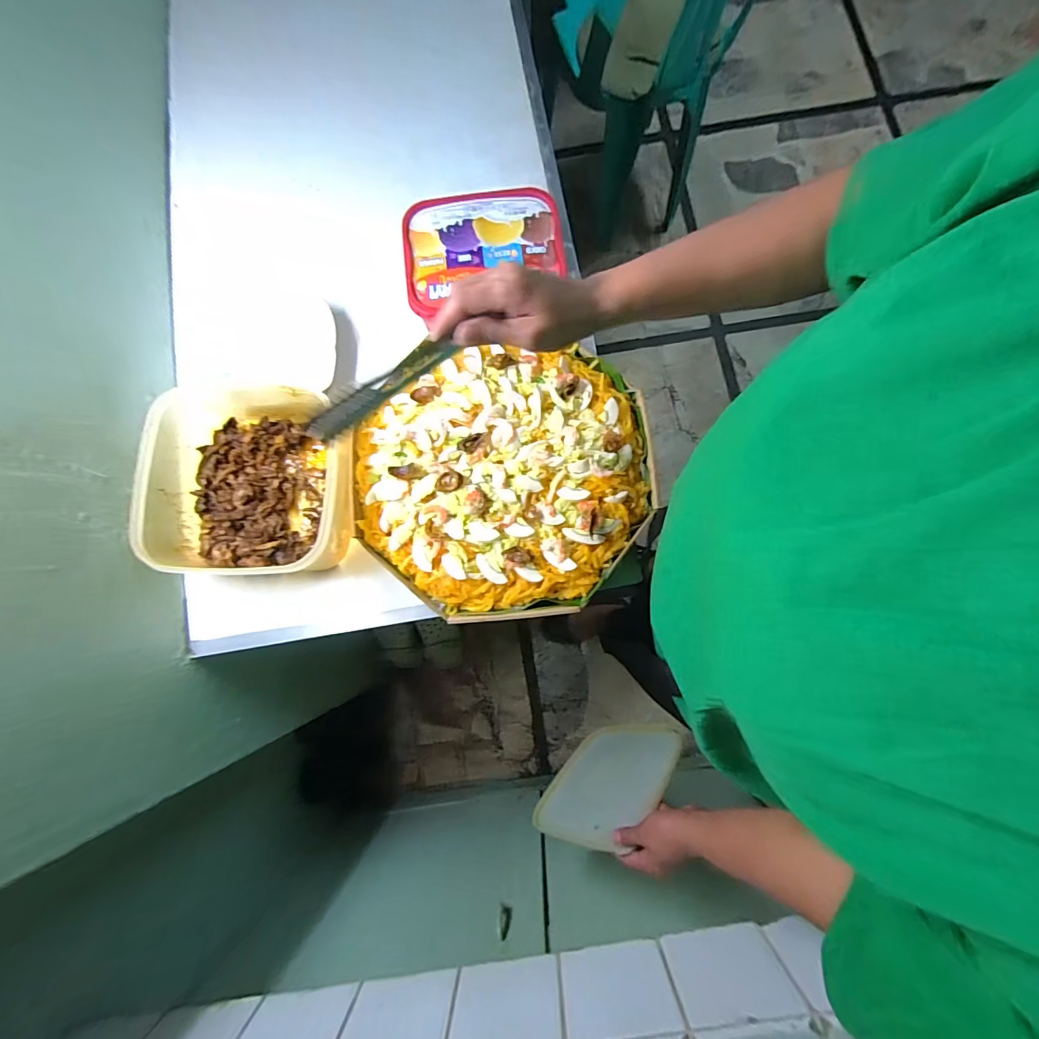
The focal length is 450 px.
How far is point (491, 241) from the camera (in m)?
0.554
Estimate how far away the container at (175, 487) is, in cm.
53.9
